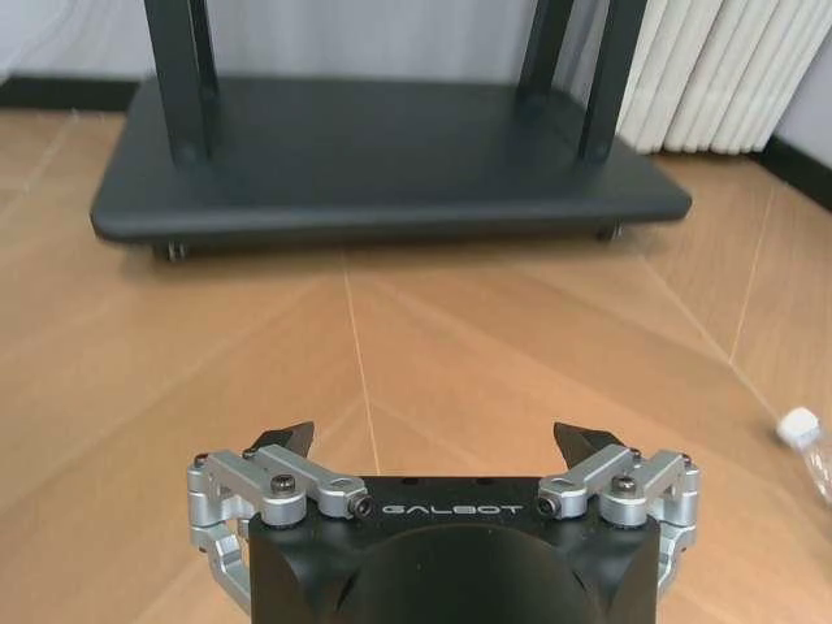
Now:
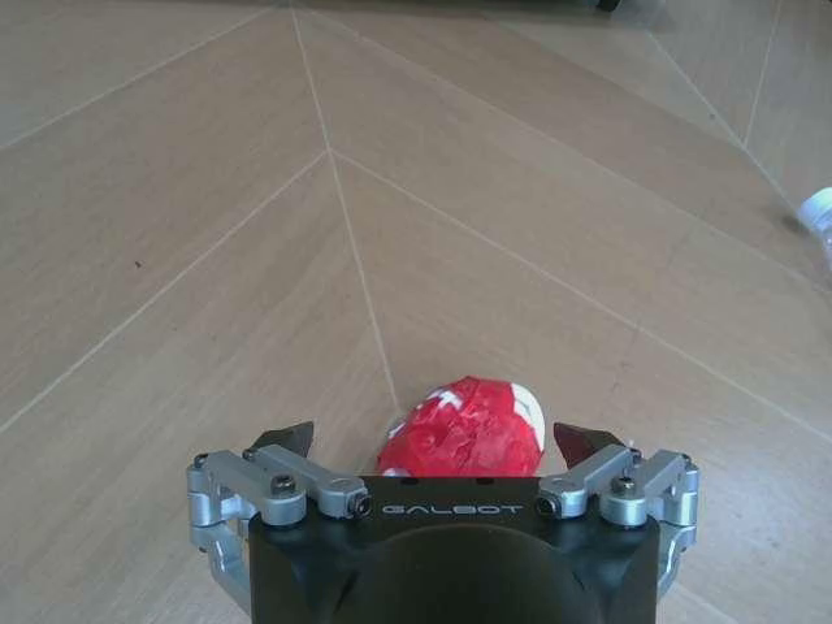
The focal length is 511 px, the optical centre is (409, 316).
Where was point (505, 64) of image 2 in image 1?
[512, 302]
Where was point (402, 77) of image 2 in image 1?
[426, 323]
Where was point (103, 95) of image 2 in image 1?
[205, 359]
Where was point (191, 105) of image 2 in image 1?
[265, 362]
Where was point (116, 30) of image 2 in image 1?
[219, 305]
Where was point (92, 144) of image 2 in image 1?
[194, 400]
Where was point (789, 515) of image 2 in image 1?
out of view
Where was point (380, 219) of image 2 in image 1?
[400, 452]
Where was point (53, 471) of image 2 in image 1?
out of view
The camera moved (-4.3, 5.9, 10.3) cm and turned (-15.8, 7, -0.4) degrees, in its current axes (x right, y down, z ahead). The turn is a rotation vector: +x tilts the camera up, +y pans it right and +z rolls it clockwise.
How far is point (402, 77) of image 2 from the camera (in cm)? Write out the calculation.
Match in image 1: (426, 323)
Lens distortion: small
With the camera's turn undone = (426, 323) rotated by (15.8, -7, 0.4) degrees = (363, 178)
Disparity in y = 178 − 77 = 101 px
Pixels from centre = 178 − 316 = -138 px
Depth = (focal length × move down − pixels from centre × move ahead) ÷ disparity = (511 × 5.9 − (-138) × 10.3) ÷ 101 = (3014.9 − (-1421.4)) ÷ 101 = 4436.3 ÷ 101 = 43.9 cm
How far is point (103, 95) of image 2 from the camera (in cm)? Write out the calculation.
Match in image 1: (205, 359)
Lens distortion: small
With the camera's turn undone = (205, 359) rotated by (15.8, -7, 0.4) degrees = (124, 213)
Disparity in y = 213 − 95 = 118 px
Pixels from centre = 213 − 316 = -103 px
Depth = (focal length × move down − pixels from centre × move ahead) ÷ disparity = (511 × 5.9 − (-103) × 10.3) ÷ 118 = (3014.9 − (-1060.9)) ÷ 118 = 4075.8 ÷ 118 = 34.5 cm
